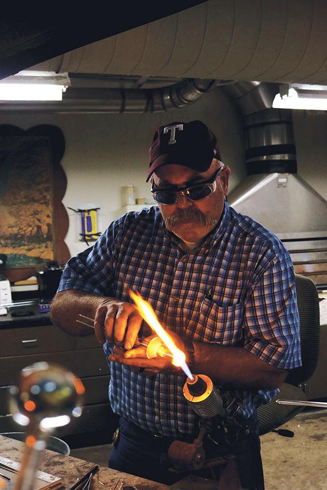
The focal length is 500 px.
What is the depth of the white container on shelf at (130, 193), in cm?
491.0
